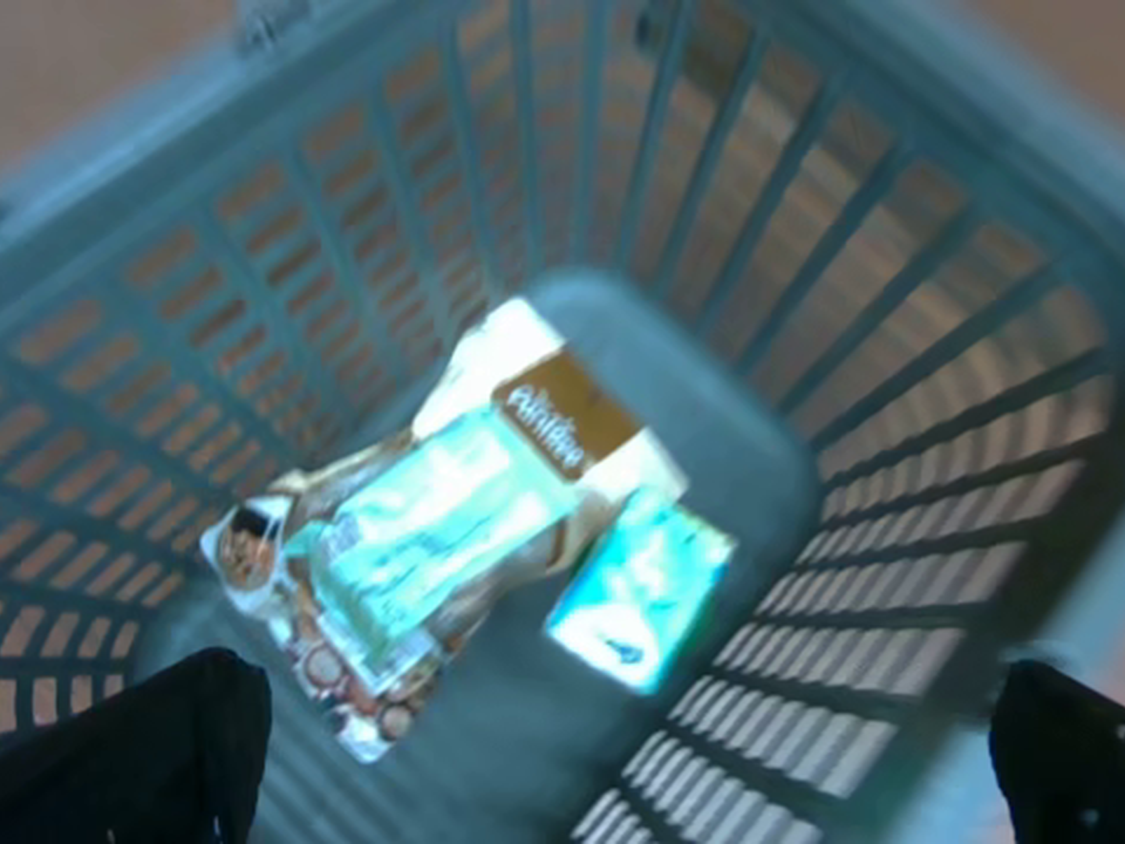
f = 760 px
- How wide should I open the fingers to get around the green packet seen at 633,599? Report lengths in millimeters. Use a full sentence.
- Width-wise, the green packet seen at 633,599 comes in at 52 mm.
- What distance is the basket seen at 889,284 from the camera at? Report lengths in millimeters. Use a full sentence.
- In camera coordinates, the basket seen at 889,284 has a depth of 328 mm.
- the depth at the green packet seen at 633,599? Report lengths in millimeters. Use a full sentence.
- From the viewpoint of this photo, the green packet seen at 633,599 is 321 mm away.
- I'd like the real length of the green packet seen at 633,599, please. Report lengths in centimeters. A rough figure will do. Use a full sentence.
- Lengthwise, the green packet seen at 633,599 comes in at around 8 cm.
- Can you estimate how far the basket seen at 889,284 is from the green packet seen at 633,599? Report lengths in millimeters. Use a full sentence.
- The segment joining the green packet seen at 633,599 and the basket seen at 889,284 has a length of 174 mm.
